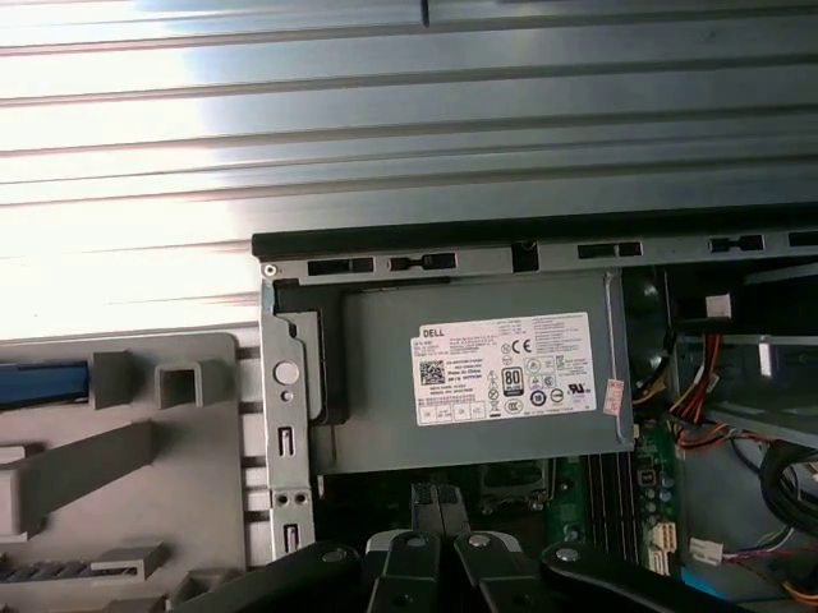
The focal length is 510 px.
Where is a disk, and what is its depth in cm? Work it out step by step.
Position in the image: (40, 381)
Edges: (43, 364), (45, 402)
Size in the image = √((45 − 43)² + (402 − 364)²) = 38 px
Actual size ≈ 2.2 cm
Depth = focal length × actual size ÷ size in the image = 510 × 2.2 ÷ 38 = 29.5 cm
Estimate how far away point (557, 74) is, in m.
0.39
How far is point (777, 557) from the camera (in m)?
0.36
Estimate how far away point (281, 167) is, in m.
0.38
